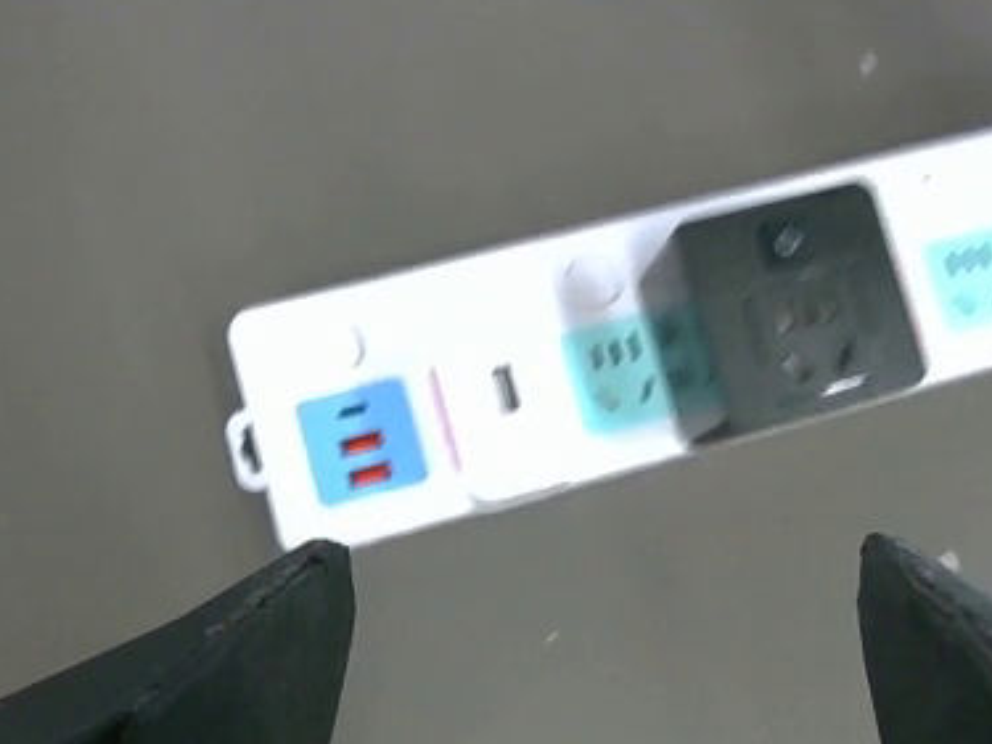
Q1. A person stands across from the camera looking straight at it. To that person, is the power strip on the right or left side of the black adapter cube @ (797, 295)?
A1. right

Q2. If this photo were flipped left-to-right, would the black adapter cube @ (797, 295) appear to the left or right of the power strip?
A2. left

